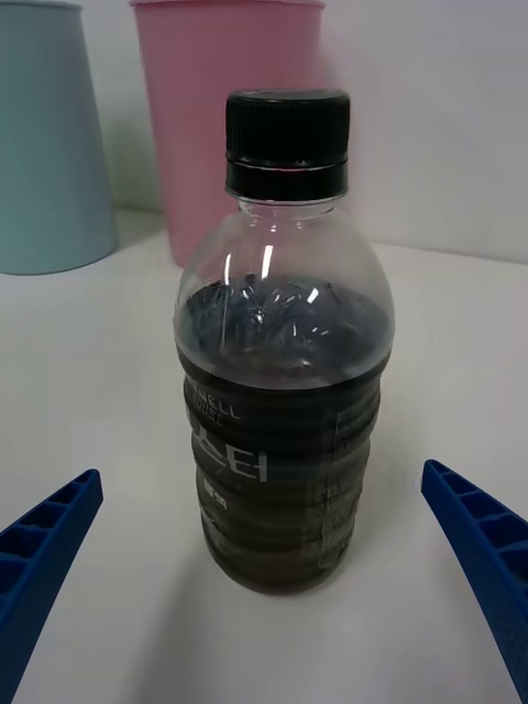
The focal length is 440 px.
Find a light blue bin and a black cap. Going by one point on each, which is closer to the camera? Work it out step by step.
Light blue bin: pixel (54, 184), depth ≈ 40.1 cm
Black cap: pixel (268, 145), depth ≈ 9.7 cm
Comparison: 9.7 < 40.1
Closer to the camera: black cap
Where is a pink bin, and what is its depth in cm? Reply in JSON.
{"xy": [189, 62], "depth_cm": 32.5}
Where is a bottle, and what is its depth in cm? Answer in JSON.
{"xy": [283, 338], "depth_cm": 11.0}
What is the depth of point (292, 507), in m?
0.143
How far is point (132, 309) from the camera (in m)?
0.379
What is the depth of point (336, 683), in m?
0.155
